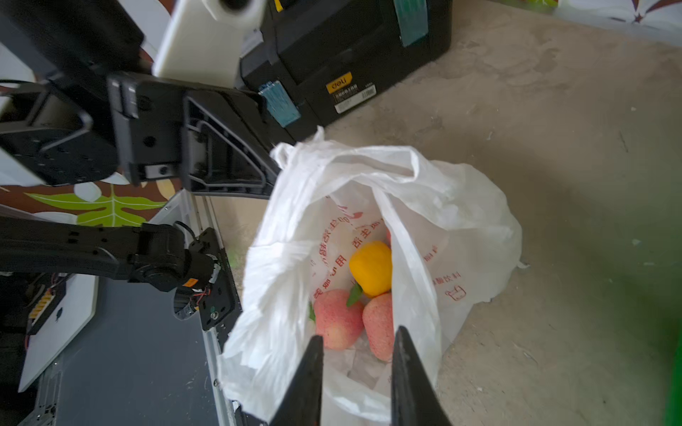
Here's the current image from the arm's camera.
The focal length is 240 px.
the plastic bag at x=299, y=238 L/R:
left
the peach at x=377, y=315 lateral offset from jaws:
right: 4 centimeters
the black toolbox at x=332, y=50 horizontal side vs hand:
left
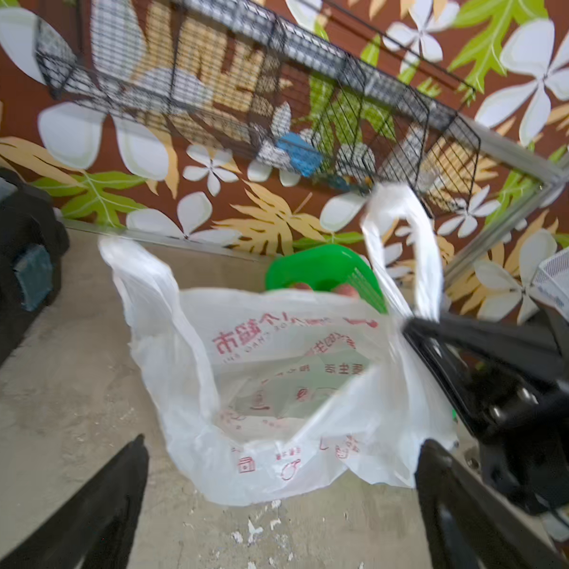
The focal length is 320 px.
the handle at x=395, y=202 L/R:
right
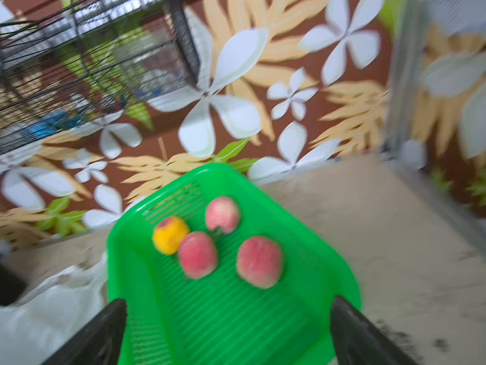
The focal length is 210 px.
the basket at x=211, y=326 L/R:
left
